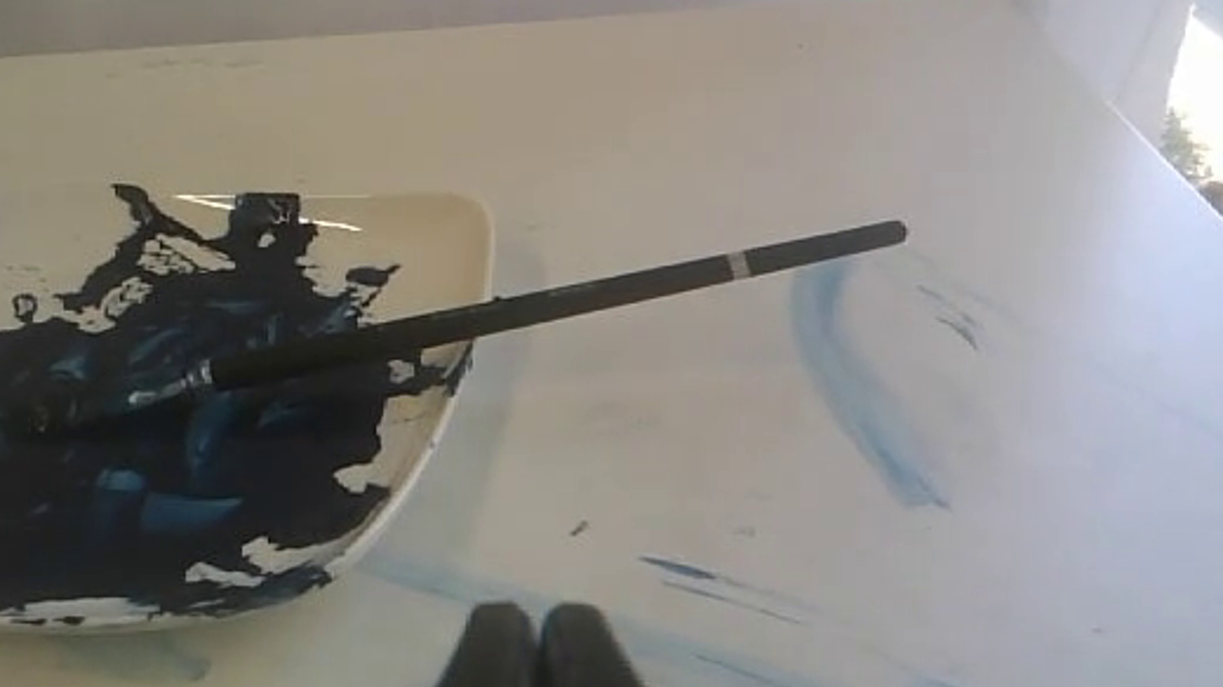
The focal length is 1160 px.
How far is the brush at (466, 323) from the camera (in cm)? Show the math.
True span ~ 32.1 cm
Edge pixels: (8, 424), (906, 228)
Span in the image = sqrt((906 - 8)**2 + (424 - 228)**2) = 919 px
Depth = focal length * true span / span in the image = 1160 * 32.1 / 919 = 40.5 cm
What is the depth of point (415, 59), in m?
0.684
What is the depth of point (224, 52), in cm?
71.3
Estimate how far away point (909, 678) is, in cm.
30.3
